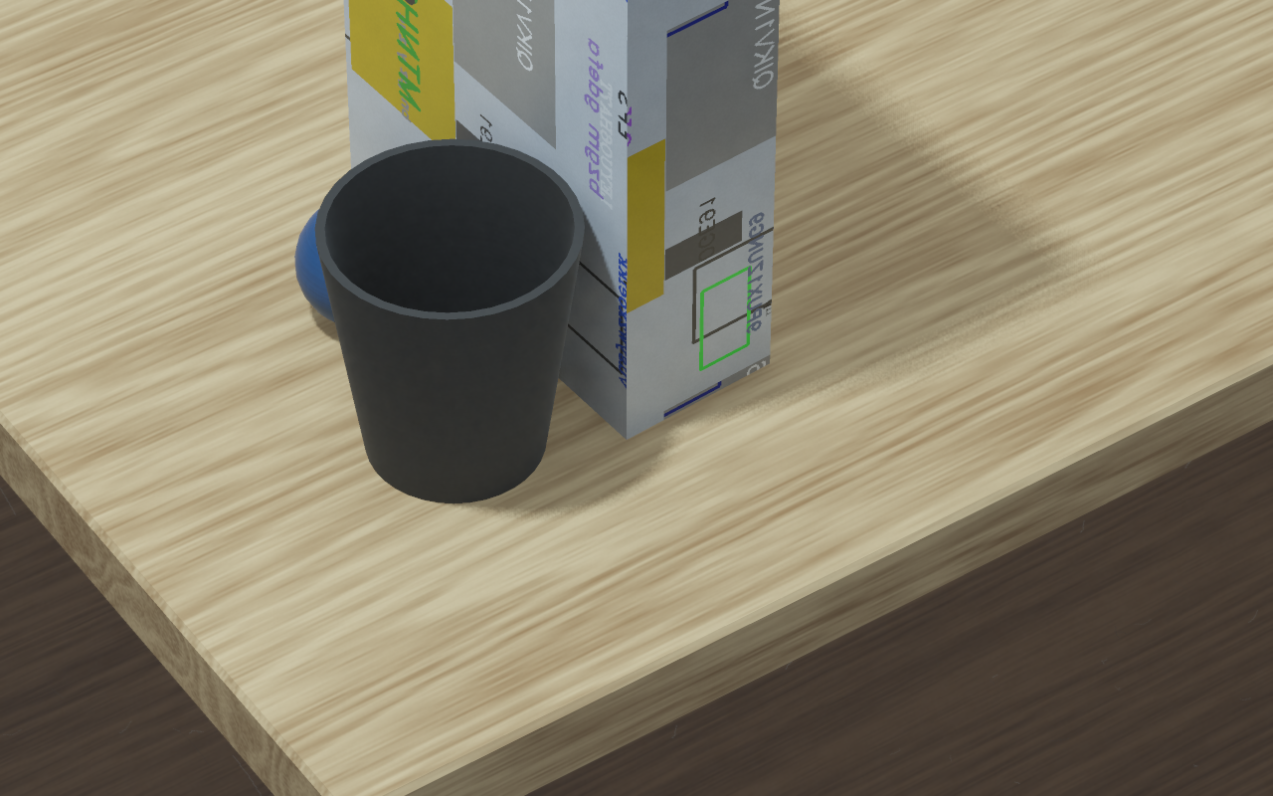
Input: what is distance of the cup @ (452, 254) to the camera
Measure in m. Roughly is fine.
Output: 1.7 meters
Input: From the camera, how far is the surface at (1124, 12)? Measure in m. Roughly is fine.
Output: 1.9 meters
Input: How far into the scene is the surface at (545, 118), counting from the camera? Measure in m. Roughly is fine.
Output: 1.7 meters
Input: How far does the surface at (716, 14) sit from the surface at (1124, 12)? Measure in m. Roughly is fine.
Output: 0.3 meters
Input: Please report the distance between the lens and the surface at (750, 420). Measure in m. Roughly is fine.
Output: 1.7 meters
Input: Report the depth value at the surface at (628, 460). Measure in m. Roughly is fine.
Output: 1.7 meters
Input: Using depth, how far is the surface at (628, 460) from the surface at (545, 118)? Measure in m. Roughly is fine.
Output: 0.1 meters
Input: how far away is the surface at (399, 255) from the camera in this shot
Measure in m. Roughly is fine.
Output: 1.7 meters
